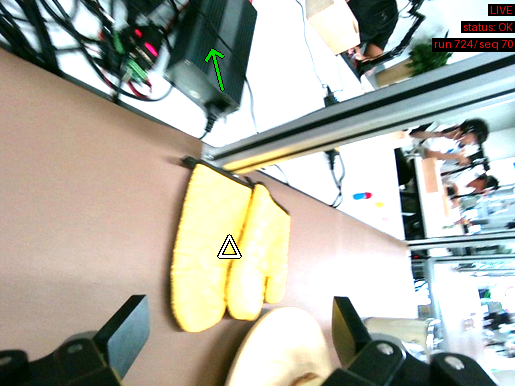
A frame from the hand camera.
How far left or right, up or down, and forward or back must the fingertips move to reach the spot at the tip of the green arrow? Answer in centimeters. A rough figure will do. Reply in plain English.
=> 6 cm left, 26 cm up and 33 cm forward in the hand's frame.
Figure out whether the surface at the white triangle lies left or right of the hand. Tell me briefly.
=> Confirmed: left.
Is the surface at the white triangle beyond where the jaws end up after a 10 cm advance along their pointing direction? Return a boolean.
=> true
